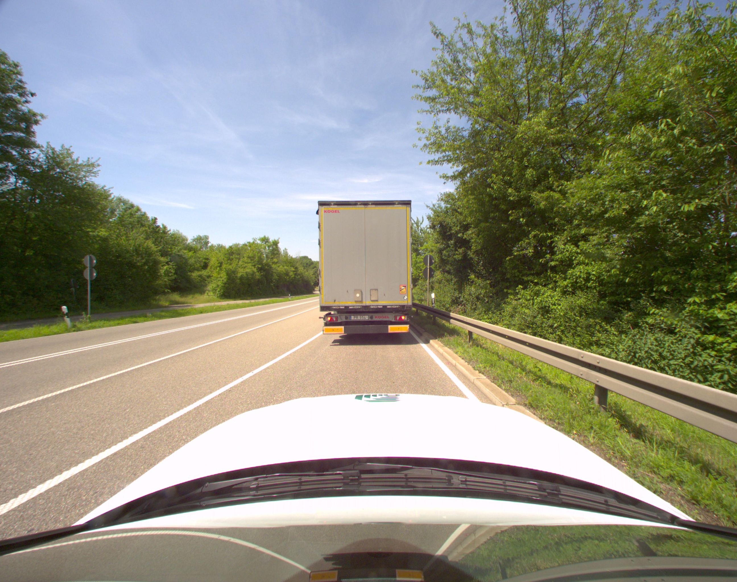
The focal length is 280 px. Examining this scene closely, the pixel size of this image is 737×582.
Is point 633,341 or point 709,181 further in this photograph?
point 633,341

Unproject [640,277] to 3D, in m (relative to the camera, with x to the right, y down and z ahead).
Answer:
(5.16, -0.23, 5.34)

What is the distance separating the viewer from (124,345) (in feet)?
26.3

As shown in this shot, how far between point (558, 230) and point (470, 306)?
5252 millimetres

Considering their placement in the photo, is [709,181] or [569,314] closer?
[709,181]

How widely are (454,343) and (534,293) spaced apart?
10.7ft

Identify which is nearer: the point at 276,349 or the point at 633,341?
the point at 633,341

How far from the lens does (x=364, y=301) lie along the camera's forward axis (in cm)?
756

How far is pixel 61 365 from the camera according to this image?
19.3 ft

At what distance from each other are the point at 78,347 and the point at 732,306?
13913 mm

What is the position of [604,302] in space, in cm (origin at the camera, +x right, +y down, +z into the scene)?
(506, 29, 605)

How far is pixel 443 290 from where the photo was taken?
1773 centimetres

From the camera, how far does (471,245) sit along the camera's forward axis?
13717 millimetres

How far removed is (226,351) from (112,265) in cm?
2523

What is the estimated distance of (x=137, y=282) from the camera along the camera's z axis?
25.1 meters

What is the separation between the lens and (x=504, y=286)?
11.5 meters

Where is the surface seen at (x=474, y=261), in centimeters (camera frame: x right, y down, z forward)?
(516, -144, 1418)

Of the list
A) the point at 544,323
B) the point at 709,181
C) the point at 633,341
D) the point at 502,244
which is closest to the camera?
the point at 709,181

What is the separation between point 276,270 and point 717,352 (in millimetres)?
68136

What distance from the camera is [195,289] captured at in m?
47.9

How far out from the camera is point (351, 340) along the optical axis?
27.3 ft

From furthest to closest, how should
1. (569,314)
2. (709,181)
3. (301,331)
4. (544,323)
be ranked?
(301,331)
(544,323)
(569,314)
(709,181)

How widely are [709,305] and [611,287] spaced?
5.68 ft
